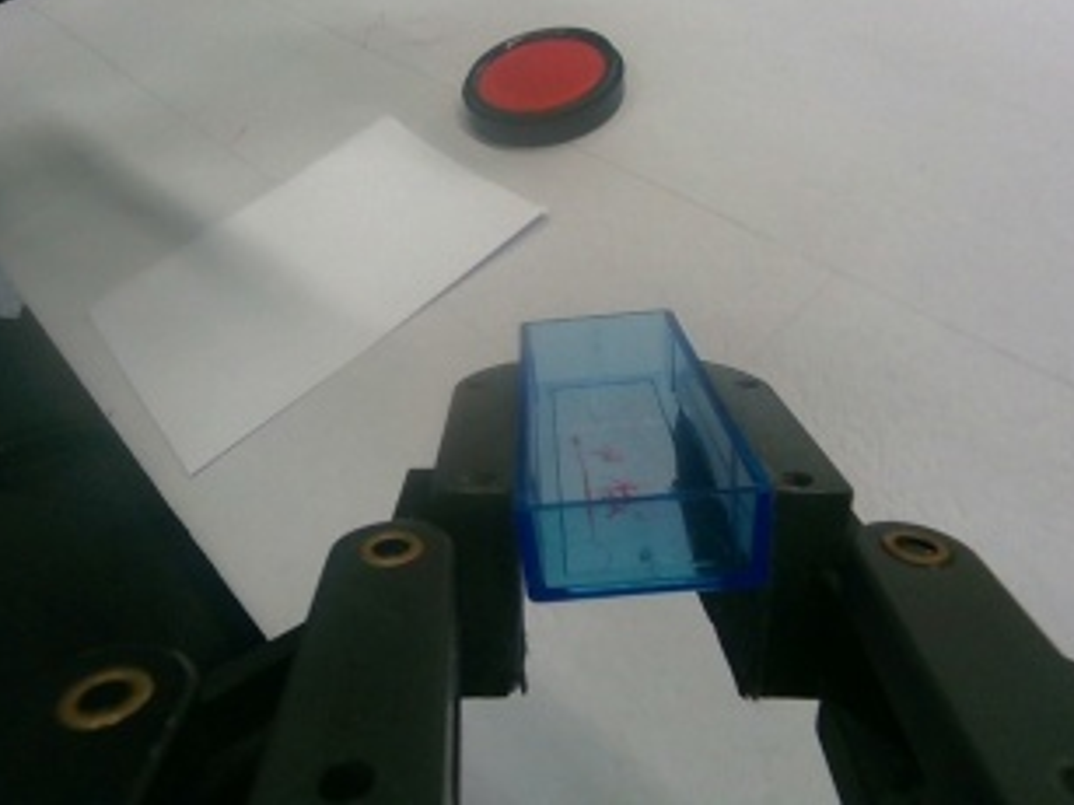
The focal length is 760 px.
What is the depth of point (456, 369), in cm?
24.8
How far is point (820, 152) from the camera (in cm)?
28.3
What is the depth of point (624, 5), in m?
0.370
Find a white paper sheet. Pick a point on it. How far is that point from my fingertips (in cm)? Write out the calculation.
Where the fingertips would meet: pixel (597, 428), depth ≈ 11.2 cm
White paper sheet: pixel (257, 309), depth ≈ 28.1 cm
Forward = object depth - fingertip depth = 28.1 - 11.2 = 16.9 cm
Right of the fingertips ≈ -11.2 cm
Down from the fingertips ≈ -3.4 cm
Distance = √(forward² + right² + down²) = √(16.9² + (-11.2)² + (-3.4)²) = 20.6 cm
